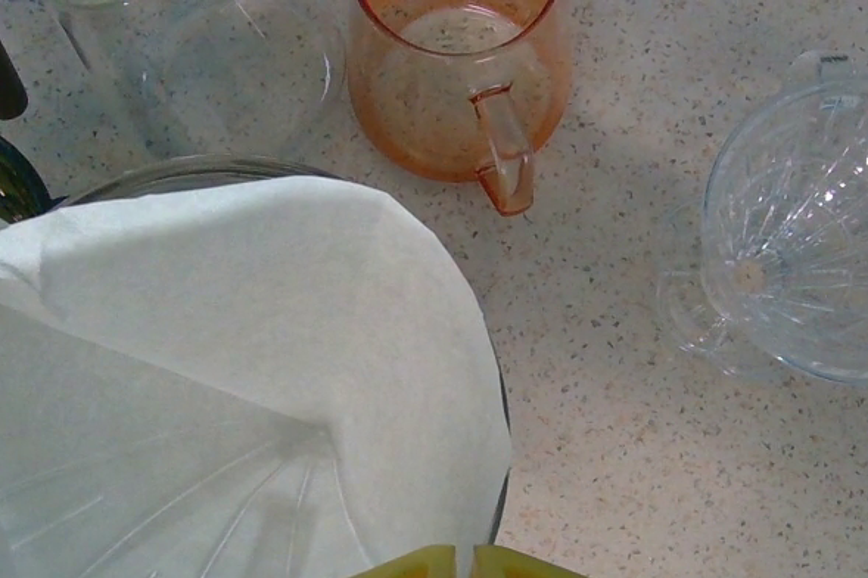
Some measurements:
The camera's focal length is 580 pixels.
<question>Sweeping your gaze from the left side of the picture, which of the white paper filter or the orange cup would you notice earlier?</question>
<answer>the white paper filter</answer>
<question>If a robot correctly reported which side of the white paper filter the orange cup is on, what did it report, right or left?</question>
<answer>right</answer>
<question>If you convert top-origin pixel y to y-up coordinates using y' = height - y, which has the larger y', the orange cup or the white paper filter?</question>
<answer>the orange cup</answer>
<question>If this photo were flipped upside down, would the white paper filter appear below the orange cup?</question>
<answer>no</answer>
